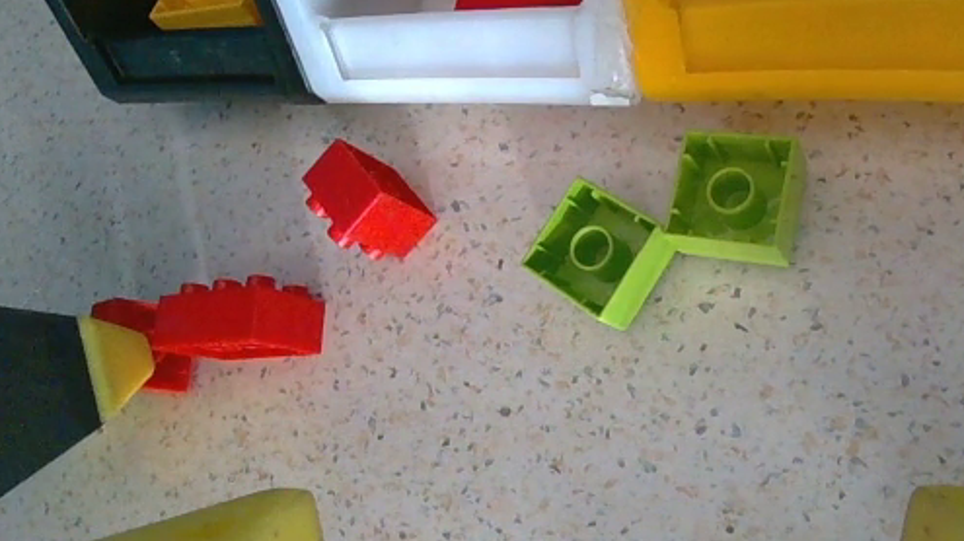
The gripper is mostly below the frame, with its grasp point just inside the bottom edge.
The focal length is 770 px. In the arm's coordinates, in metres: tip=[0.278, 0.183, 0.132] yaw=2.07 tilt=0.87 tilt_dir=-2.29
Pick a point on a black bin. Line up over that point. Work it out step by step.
Black bin: at (90, 26)
Going straight down, the gripper lands at: (785, 518)
Offset right in the picture ≈ -0.246 m
Offset up in the picture ≈ 0.186 m
Picture right, in the arm's axes = (cos(yaw), sin(yaw)) = (cos(2.07), sin(2.07)) = (-0.479, 0.878)
Picture up, in the arm's axes = (-sin(yaw), cos(yaw)) = (-0.878, -0.479)
Move = offset right * picture right + offset up * picture up = -0.246 * (-0.479, 0.878) + 0.186 * (-0.878, -0.479) = (-0.045, -0.305) m
Target = tip + move = (0.278, 0.183) + (-0.045, -0.305) = (0.233, -0.122) m
Length of the move = sqrt((-0.045)^2 + (-0.305)^2) = 0.308 m
Lined up to begin with (within 0.02 m)? 0.308 >= 0.02, so no
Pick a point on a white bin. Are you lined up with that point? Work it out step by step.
White bin: at (443, 53)
Going straight down, the gripper lands at: (785, 518)
Offset right in the picture ≈ -0.085 m
Offset up in the picture ≈ 0.138 m
Picture right, in the arm's axes = (cos(yaw), sin(yaw)) = (cos(2.07), sin(2.07)) = (-0.479, 0.878)
Picture up, in the arm's axes = (-sin(yaw), cos(yaw)) = (-0.878, -0.479)
Move = offset right * picture right + offset up * picture up = -0.085 * (-0.479, 0.878) + 0.138 * (-0.878, -0.479) = (-0.080, -0.141) m
Target = tip + move = (0.278, 0.183) + (-0.080, -0.141) = (0.198, 0.042) m
Length of the move = sqrt((-0.080)^2 + (-0.141)^2) = 0.162 m
Lined up (within 0.02 m)? 0.162 >= 0.02, so no
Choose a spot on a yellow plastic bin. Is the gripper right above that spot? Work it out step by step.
Yellow plastic bin: at (869, 43)
Going straight down, the gripper lands at: (785, 518)
Offset right in the picture ≈ 0.037 m
Offset up in the picture ≈ 0.109 m
Picture right, in the arm's axes = (cos(yaw), sin(yaw)) = (cos(2.07), sin(2.07)) = (-0.479, 0.878)
Picture up, in the arm's axes = (-sin(yaw), cos(yaw)) = (-0.878, -0.479)
Move = offset right * picture right + offset up * picture up = 0.037 * (-0.479, 0.878) + 0.109 * (-0.878, -0.479) = (-0.113, -0.020) m
Target = tip + move = (0.278, 0.183) + (-0.113, -0.020) = (0.165, 0.163) m
Length of the move = sqrt((-0.113)^2 + (-0.020)^2) = 0.115 m
Lined up (within 0.02 m)? 0.115 >= 0.02, so no
